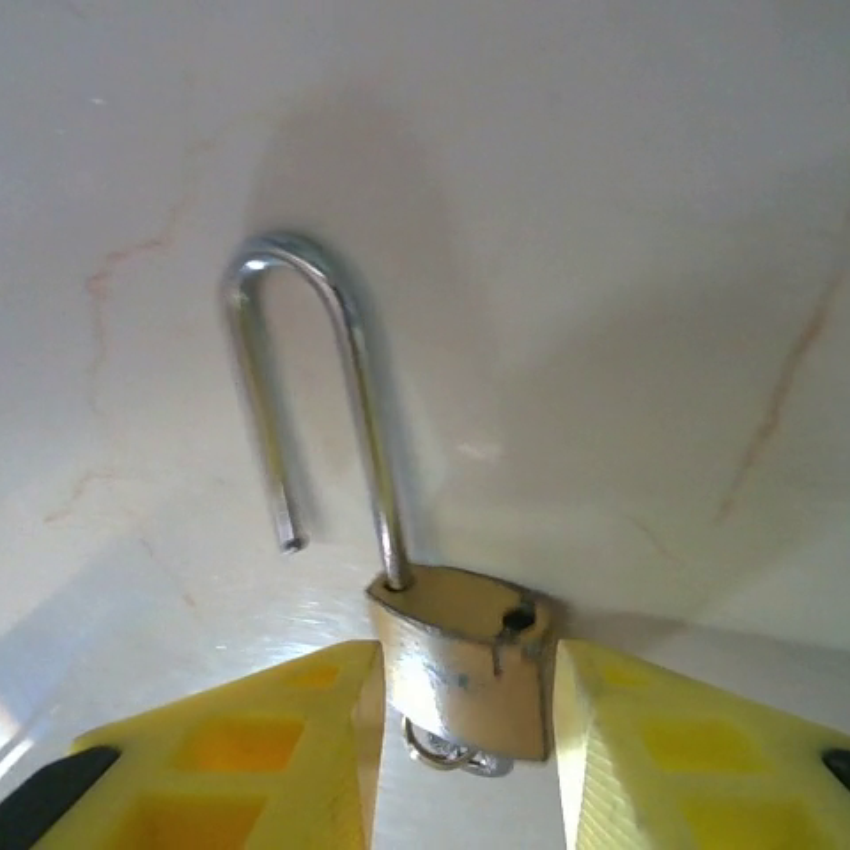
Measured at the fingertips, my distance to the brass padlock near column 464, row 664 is 0.5 cm.
